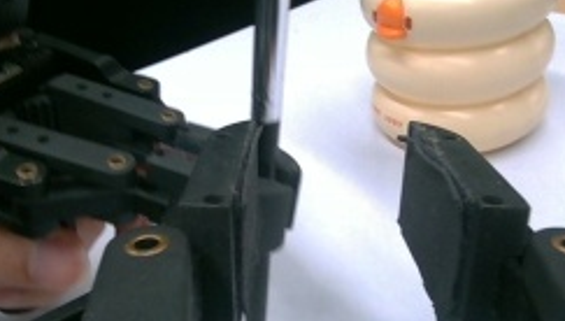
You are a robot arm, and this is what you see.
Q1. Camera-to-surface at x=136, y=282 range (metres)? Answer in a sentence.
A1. It's roughly 0.06 m from the lens.

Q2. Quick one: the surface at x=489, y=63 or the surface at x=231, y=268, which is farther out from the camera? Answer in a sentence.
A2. The surface at x=489, y=63 is deeper.

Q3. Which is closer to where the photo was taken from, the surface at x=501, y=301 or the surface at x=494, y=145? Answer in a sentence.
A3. The nearer one is the surface at x=501, y=301.

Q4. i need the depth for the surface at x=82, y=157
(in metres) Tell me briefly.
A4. Estimated at 0.14 m.

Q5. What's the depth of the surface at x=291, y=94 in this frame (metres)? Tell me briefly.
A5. 0.39 m, roughly.

